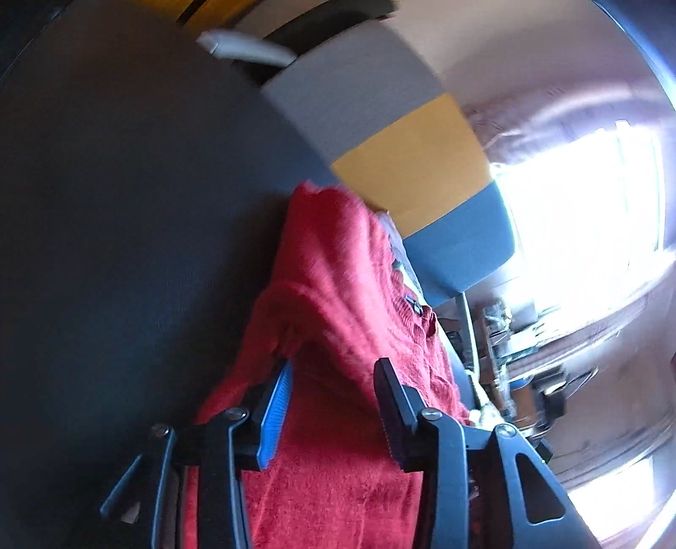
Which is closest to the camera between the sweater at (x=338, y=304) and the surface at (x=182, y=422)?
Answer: The surface at (x=182, y=422)
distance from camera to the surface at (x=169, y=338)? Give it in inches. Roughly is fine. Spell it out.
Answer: Four inches
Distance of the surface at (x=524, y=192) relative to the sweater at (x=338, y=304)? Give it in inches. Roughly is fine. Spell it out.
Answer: Fifty-five inches
